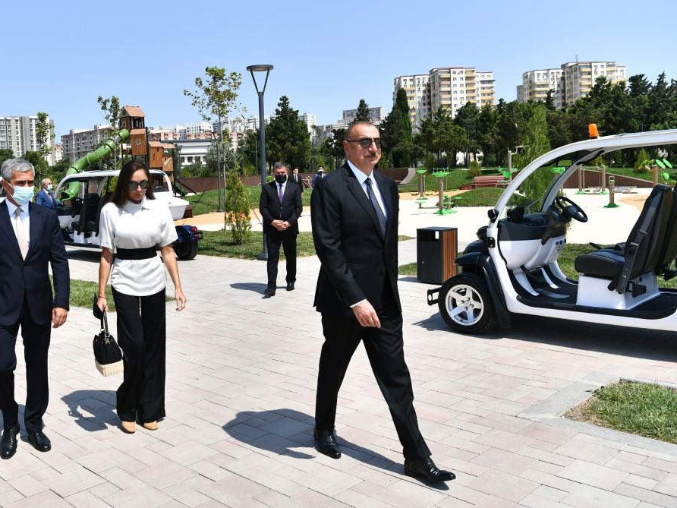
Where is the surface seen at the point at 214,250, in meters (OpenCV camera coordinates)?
(-2.71, -0.08, 16.14)

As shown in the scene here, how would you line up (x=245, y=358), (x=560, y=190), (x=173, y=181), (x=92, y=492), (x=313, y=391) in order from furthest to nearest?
1. (x=173, y=181)
2. (x=560, y=190)
3. (x=245, y=358)
4. (x=313, y=391)
5. (x=92, y=492)

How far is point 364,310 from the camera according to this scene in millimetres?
3787

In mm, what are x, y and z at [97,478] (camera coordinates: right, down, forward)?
(-1341, 1250, 4098)

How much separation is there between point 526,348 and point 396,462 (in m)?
2.99

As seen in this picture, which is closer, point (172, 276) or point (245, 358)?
point (172, 276)

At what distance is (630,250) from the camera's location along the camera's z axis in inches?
250

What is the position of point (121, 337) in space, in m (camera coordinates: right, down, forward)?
(-1.41, 0.54, 4.80)

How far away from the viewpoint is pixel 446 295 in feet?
24.7

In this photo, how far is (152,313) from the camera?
4830 millimetres

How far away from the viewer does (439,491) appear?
12.4 feet

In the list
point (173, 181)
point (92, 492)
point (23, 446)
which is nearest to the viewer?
point (92, 492)

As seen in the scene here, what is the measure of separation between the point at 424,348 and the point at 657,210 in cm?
236

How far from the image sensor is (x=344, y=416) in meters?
5.06

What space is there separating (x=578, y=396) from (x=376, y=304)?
2.21 m

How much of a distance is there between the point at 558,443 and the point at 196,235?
11.2m

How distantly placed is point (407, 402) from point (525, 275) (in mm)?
3848

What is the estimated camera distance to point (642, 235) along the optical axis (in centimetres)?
628

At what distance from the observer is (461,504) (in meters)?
3.63

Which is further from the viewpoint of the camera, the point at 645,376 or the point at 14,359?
the point at 645,376

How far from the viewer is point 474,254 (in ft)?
24.4

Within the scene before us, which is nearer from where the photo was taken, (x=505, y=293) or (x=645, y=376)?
(x=645, y=376)

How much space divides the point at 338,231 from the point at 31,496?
2.14m
